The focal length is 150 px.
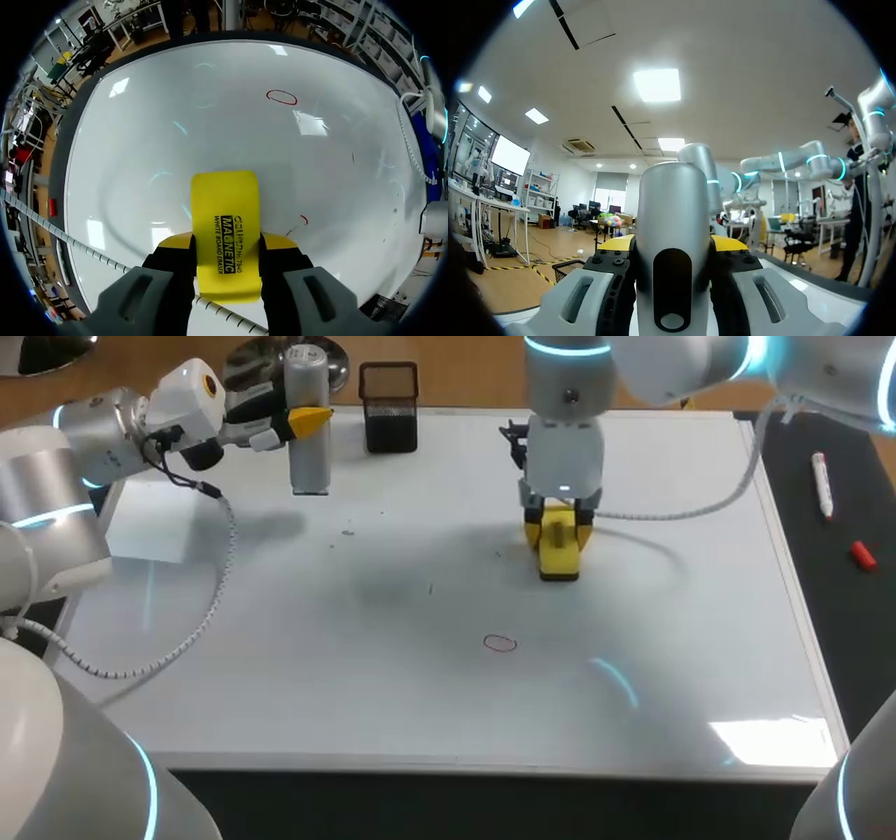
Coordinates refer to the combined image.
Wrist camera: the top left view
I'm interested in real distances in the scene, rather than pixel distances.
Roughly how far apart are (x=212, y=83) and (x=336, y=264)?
260 millimetres

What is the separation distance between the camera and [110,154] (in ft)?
0.480

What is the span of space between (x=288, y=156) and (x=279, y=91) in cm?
8.6

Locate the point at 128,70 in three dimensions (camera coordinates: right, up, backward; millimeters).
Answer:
(-199, 203, -192)

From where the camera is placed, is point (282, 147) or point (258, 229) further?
point (282, 147)

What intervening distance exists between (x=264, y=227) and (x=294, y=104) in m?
0.141

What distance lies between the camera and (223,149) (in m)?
0.140

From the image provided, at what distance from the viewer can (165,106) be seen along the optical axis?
157 mm

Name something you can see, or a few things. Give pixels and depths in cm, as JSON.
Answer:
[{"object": "short red stroke", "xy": [306, 219], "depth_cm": 12.0}]

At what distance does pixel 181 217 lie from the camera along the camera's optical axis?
126 mm

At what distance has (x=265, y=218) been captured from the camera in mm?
123

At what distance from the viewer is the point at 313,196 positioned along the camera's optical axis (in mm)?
125

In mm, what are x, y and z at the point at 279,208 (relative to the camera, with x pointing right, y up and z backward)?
(47, -34, -124)

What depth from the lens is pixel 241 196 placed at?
96 mm

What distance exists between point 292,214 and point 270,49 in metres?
0.258

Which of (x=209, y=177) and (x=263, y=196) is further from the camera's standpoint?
(x=263, y=196)

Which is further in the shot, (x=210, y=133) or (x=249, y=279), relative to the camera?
(x=210, y=133)

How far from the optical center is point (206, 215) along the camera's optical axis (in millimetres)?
93
